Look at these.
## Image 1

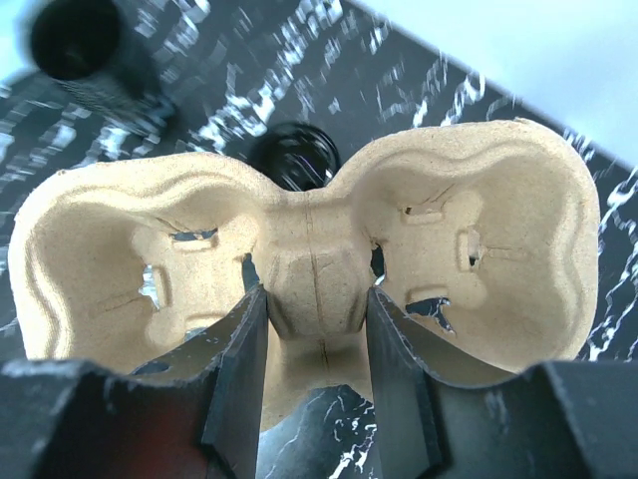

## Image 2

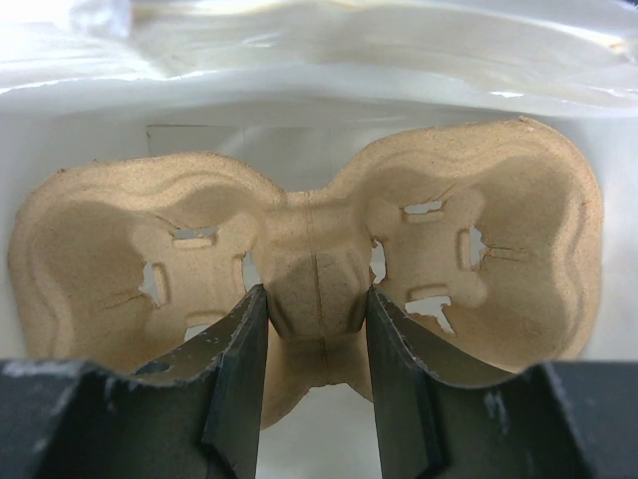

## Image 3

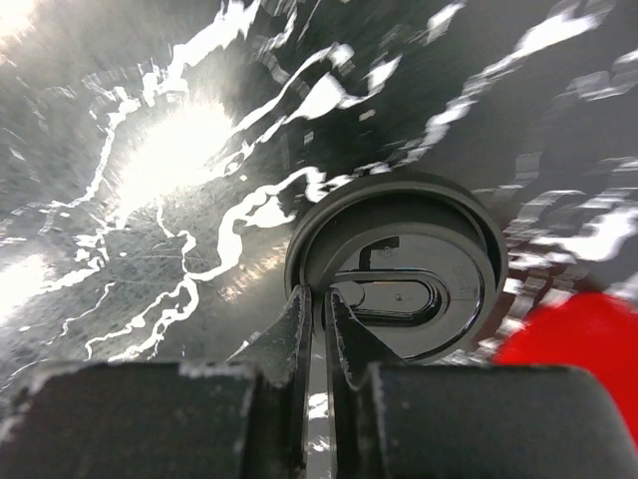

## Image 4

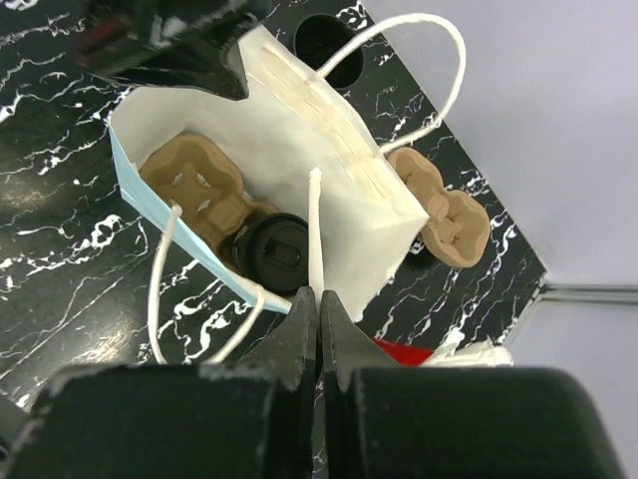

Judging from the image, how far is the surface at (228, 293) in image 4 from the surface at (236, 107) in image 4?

0.246 m

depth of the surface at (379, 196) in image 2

0.157 m

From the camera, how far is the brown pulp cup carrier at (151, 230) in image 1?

0.162 m

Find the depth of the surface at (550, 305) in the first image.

0.152 m

